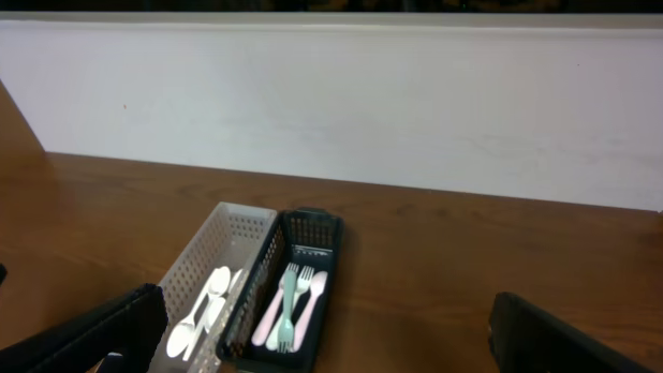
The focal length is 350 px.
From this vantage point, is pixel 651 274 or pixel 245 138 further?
pixel 245 138

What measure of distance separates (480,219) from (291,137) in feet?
1.507

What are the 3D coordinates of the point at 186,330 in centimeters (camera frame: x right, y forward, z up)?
(-23.4, 55.2, -23.2)

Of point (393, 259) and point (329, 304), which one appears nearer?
point (329, 304)

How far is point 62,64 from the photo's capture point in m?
0.809

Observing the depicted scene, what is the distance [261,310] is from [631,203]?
807 millimetres

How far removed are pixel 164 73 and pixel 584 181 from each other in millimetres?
948

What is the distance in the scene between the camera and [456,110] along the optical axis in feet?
2.301

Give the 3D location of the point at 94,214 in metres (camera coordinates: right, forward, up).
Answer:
(-0.551, 0.795, -0.066)

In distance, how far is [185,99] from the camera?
804mm

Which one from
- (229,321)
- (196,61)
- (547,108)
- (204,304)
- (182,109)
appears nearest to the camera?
(229,321)

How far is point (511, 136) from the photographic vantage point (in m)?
0.715

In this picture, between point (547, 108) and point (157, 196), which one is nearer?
point (547, 108)

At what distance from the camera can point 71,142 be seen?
0.976 metres

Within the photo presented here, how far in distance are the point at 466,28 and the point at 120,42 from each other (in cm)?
70.6

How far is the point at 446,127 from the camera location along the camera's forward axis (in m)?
0.728

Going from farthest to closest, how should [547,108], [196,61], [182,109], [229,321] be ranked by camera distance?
[182,109]
[196,61]
[547,108]
[229,321]

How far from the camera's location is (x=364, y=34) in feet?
2.102

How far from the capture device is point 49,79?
0.846 meters

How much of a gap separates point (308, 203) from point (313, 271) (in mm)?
208

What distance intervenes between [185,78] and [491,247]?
74.3cm

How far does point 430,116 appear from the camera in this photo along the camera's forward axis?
0.718 m

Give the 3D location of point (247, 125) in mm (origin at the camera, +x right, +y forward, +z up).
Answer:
(-199, 820, 143)
